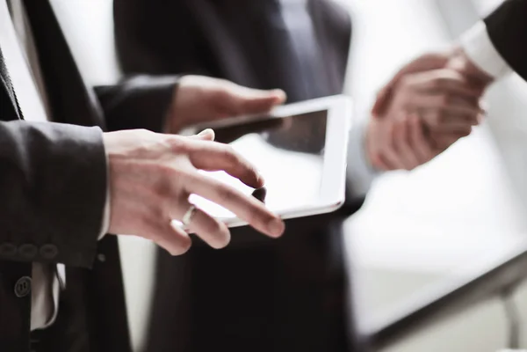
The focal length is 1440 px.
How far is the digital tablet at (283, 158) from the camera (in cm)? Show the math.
Opposite edges: (182, 132), (352, 106)
Actual size ≈ 19.0 cm
Size in the image = √((352 − 182)² + (132 − 106)²) = 172 px
Distance = focal length × actual size ÷ size in the image = 1440 × 19.0 ÷ 172 = 159.1 cm
